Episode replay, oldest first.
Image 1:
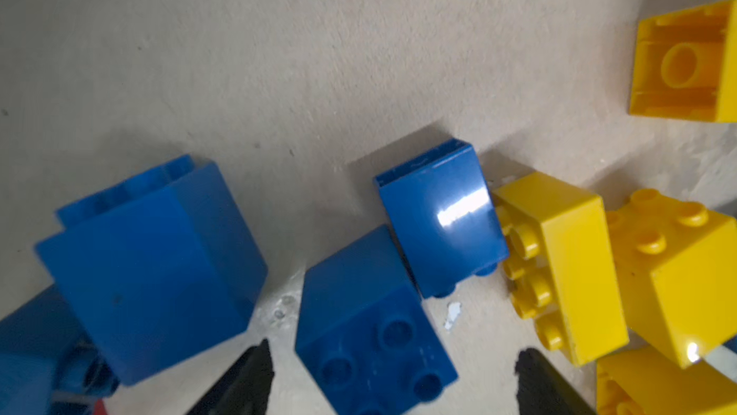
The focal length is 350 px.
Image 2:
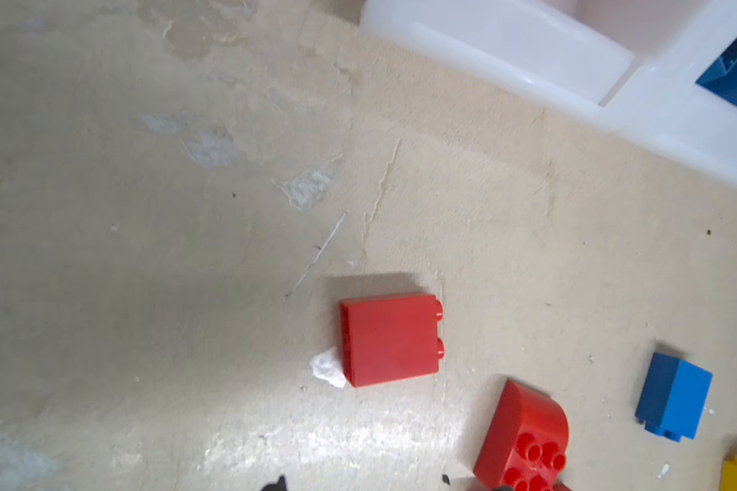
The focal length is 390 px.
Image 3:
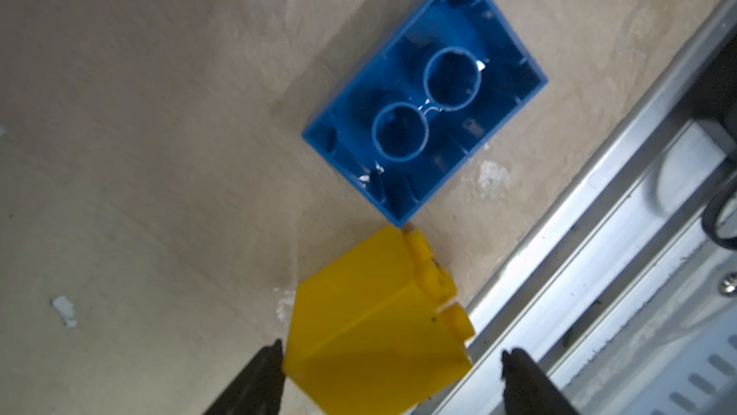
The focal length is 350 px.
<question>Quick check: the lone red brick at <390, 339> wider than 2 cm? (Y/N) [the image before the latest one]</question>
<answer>Y</answer>
